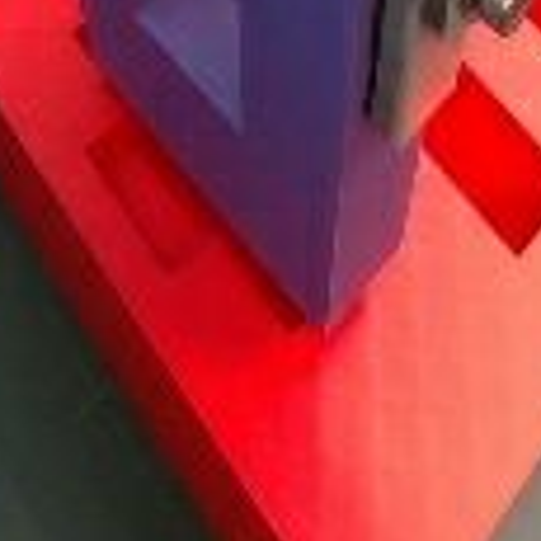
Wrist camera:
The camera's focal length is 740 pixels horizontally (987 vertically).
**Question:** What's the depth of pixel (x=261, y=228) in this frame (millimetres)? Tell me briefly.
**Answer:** Maybe 182 mm.

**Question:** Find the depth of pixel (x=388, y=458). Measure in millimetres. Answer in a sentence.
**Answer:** It's about 194 mm away.

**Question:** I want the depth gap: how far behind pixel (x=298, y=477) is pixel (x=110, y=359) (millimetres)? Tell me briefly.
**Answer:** By about 52 mm.

